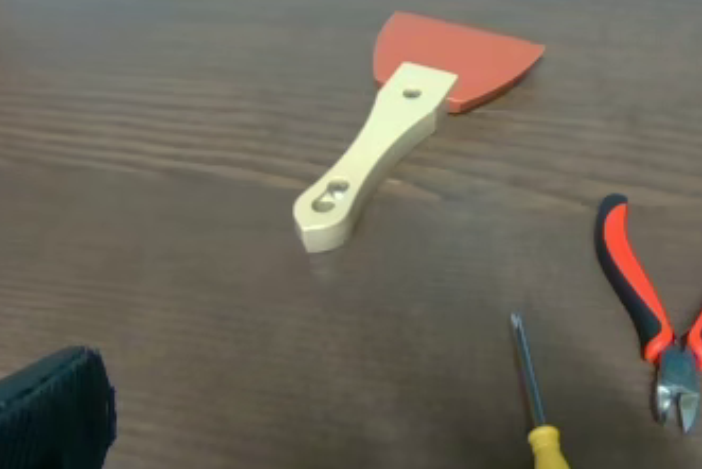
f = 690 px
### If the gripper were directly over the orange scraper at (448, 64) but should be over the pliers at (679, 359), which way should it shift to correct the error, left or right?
right

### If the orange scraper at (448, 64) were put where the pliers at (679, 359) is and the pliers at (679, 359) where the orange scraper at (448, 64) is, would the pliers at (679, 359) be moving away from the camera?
yes

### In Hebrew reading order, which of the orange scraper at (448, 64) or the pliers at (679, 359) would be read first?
the pliers

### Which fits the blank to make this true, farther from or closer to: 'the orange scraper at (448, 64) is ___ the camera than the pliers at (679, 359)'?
farther from

